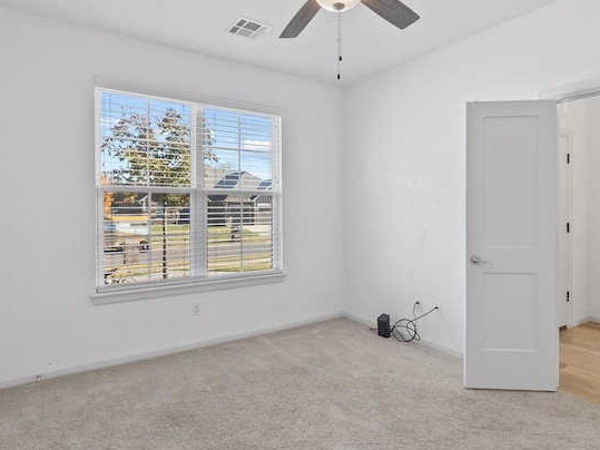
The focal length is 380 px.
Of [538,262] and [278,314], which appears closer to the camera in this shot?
[538,262]

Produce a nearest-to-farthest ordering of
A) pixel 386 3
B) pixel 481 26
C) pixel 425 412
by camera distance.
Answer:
1. pixel 386 3
2. pixel 425 412
3. pixel 481 26

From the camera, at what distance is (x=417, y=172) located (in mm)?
3911

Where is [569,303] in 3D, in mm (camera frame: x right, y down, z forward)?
(3028, 883, 4399)

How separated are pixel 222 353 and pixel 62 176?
6.78 ft

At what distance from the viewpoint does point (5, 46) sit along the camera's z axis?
2815 millimetres

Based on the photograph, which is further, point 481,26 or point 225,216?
point 225,216

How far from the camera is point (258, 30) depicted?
3.22 m

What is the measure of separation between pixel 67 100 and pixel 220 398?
8.66 feet

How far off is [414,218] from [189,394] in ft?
8.68

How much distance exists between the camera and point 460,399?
274 centimetres

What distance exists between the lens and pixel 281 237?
432 cm

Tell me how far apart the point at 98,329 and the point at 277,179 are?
2.30 meters

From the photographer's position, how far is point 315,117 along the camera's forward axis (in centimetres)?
455

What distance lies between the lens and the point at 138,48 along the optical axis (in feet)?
11.1

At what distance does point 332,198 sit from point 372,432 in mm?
2874

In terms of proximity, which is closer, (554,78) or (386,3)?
(386,3)

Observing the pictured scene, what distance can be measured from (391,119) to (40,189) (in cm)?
338

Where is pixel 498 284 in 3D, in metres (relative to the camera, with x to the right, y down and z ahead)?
(1.50, 0.45, 2.95)

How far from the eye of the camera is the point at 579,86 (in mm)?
2795

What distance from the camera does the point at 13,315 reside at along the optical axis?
288cm

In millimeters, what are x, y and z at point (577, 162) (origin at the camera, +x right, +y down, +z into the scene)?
(3172, -721, 4477)

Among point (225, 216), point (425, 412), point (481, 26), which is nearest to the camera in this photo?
point (425, 412)
